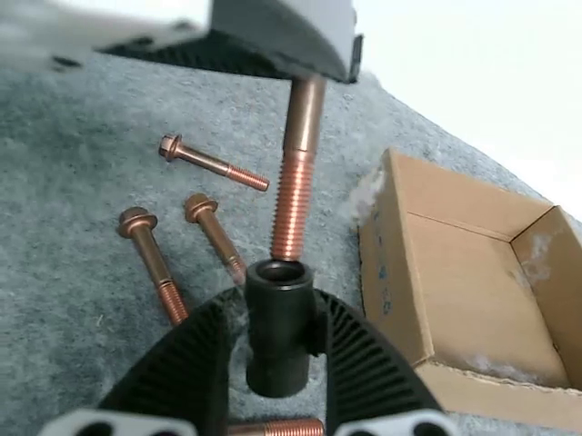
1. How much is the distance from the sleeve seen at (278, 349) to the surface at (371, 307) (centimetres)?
13.3 cm.
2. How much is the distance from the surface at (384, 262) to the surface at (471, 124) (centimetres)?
27.4 cm.
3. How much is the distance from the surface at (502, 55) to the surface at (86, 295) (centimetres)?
40.5 cm.
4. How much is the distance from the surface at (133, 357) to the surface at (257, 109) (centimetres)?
23.2 cm.
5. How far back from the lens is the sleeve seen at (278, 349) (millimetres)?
112 mm.
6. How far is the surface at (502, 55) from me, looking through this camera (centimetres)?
39.6 cm.
